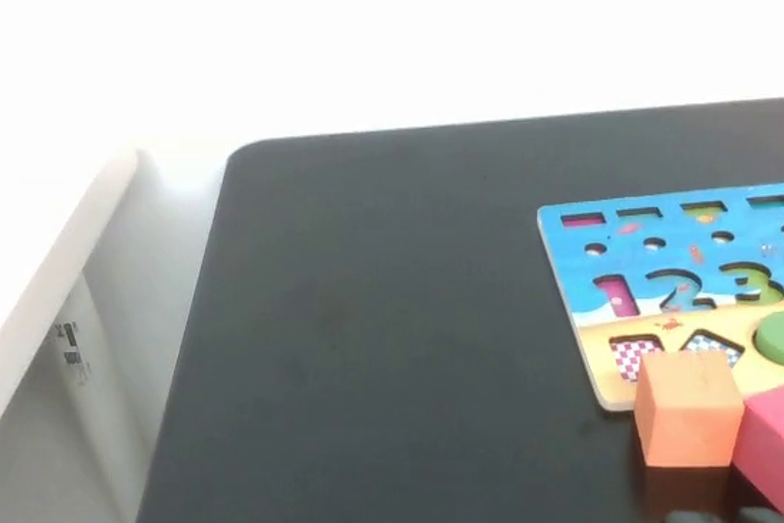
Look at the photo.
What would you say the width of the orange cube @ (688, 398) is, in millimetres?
I'd put it at 43 mm.
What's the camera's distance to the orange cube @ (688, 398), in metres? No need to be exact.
The camera is 0.35 m from the orange cube @ (688, 398).
